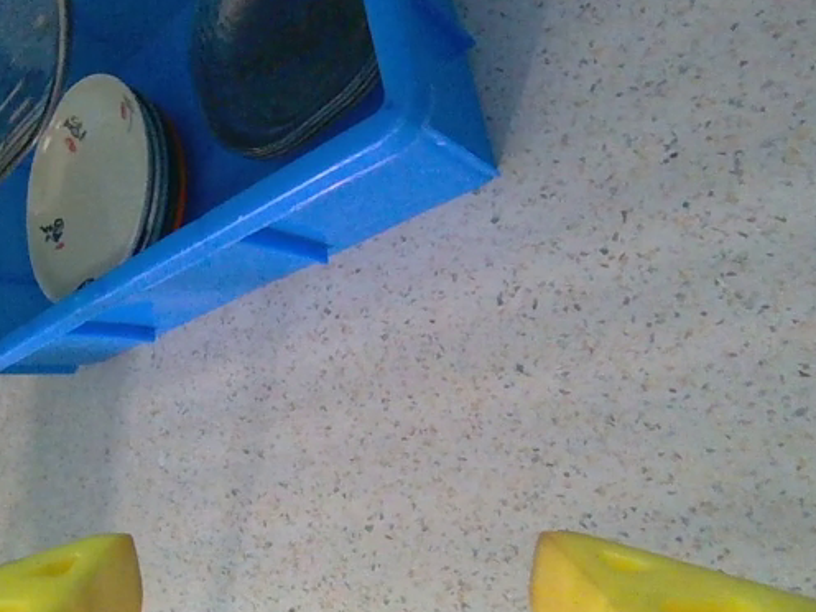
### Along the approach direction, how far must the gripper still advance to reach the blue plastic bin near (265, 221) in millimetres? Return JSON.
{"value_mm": 176}

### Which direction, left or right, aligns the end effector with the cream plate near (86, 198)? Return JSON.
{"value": "left"}

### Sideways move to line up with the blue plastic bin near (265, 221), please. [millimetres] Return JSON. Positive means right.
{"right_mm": -25}

